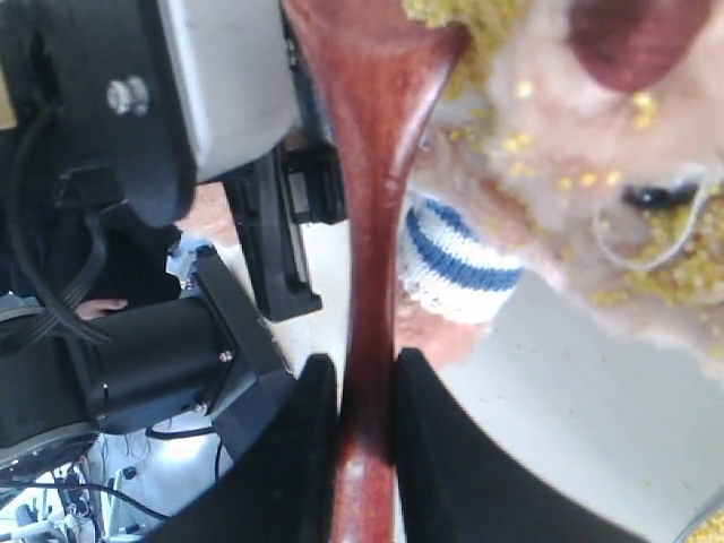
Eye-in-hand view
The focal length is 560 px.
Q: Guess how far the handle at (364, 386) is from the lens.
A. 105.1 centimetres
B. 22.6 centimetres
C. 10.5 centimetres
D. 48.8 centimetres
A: C
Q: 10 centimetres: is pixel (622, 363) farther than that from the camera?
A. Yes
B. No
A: A
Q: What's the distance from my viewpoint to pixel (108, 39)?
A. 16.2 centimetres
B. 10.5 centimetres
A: B
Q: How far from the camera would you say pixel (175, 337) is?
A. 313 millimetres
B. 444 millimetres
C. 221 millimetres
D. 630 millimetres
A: B
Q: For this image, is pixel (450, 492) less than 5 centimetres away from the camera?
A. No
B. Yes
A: A
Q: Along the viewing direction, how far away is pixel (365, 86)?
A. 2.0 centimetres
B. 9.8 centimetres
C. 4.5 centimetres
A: B
